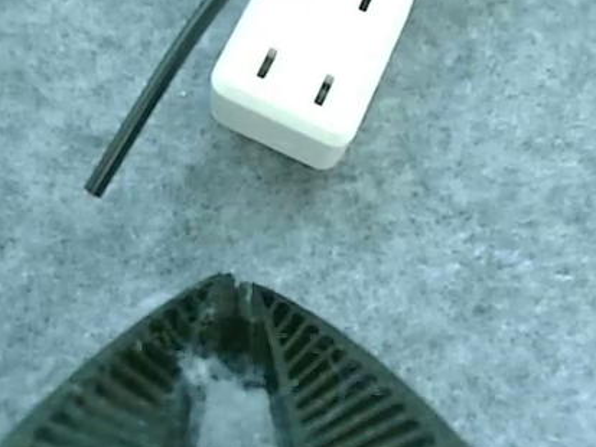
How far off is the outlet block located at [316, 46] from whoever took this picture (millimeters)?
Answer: Its depth is about 127 millimeters.
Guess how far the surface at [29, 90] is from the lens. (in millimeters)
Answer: About 148 millimeters from the camera.
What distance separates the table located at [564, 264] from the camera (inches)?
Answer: It's roughly 5.6 inches from the lens.
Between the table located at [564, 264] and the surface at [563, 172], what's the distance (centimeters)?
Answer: 2.1 centimeters
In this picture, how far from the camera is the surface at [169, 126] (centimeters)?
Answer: The surface at [169, 126] sits about 14.7 centimeters away.
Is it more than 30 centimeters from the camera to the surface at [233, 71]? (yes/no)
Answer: No.
